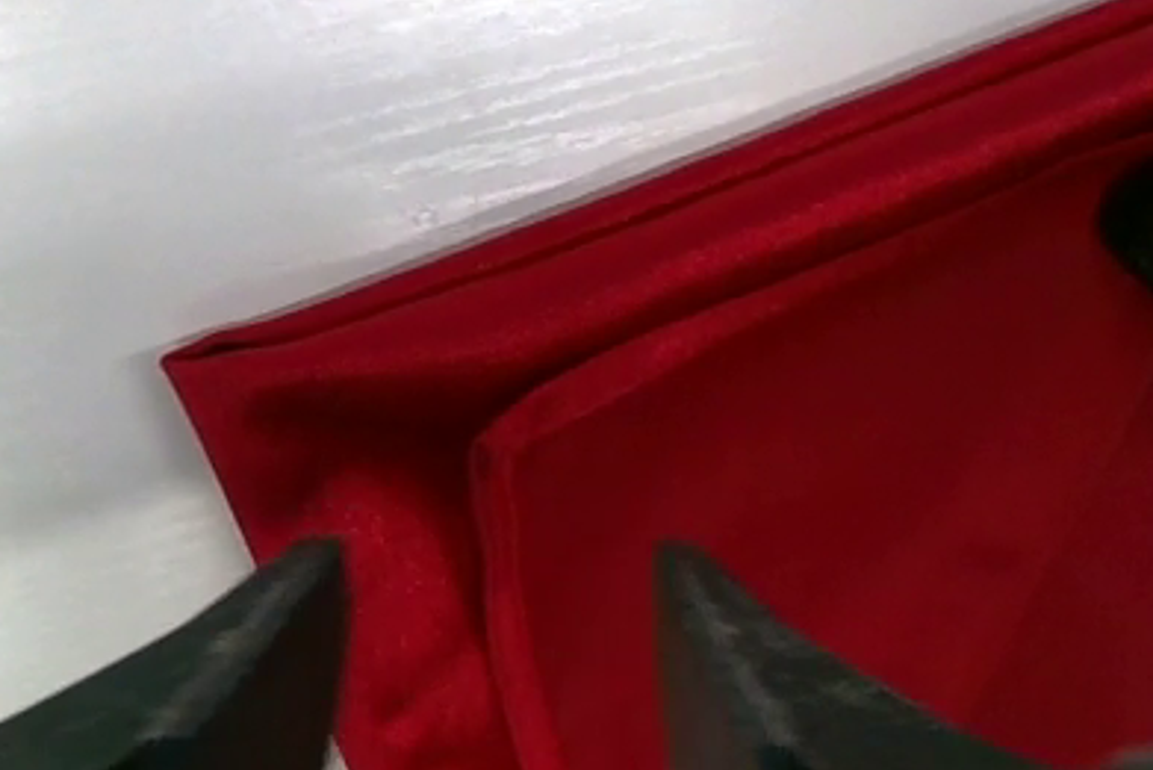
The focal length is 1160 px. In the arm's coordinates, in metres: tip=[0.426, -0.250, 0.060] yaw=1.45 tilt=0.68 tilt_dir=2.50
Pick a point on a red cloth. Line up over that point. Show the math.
Red cloth: pixel (844, 355)
Where the gripper would land: (417, 467)
Gap right in the image ≈ 0.080 m
Gap up in the image ≈ 0.010 m
Image right, in the arm's axes = (cos(yaw), sin(yaw)) = (cos(1.45), sin(1.45)) = (0.121, 0.993)
Image up, in the arm's axes = (-sin(yaw), cos(yaw)) = (-0.993, 0.121)
Move = gap right * image right + gap up * image up = 0.080 * (0.121, 0.993) + 0.010 * (-0.993, 0.121) = (0.000, 0.081) m
Goal = tip + move = (0.426, -0.250) + (0.000, 0.081) = (0.426, -0.169) m
Distance to move = sqrt(0.000^2 + 0.081^2) = 0.081 m
Lined up before the move (within 0.02 m)? 0.081 >= 0.02, so no
